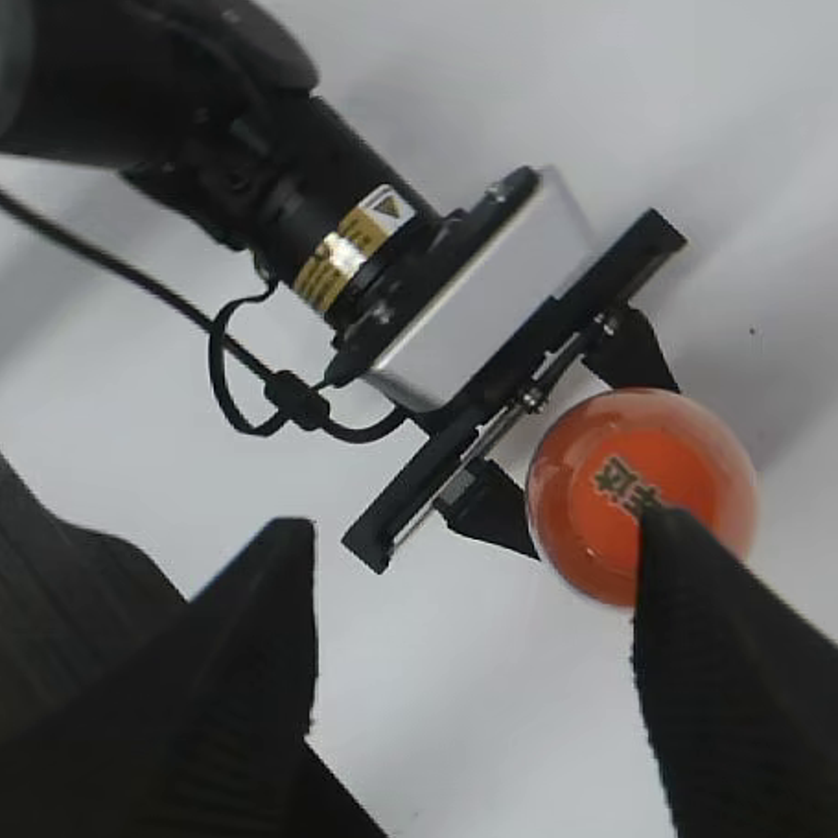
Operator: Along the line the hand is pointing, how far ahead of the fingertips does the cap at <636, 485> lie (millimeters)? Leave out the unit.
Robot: 57
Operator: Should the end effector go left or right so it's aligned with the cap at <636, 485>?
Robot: right
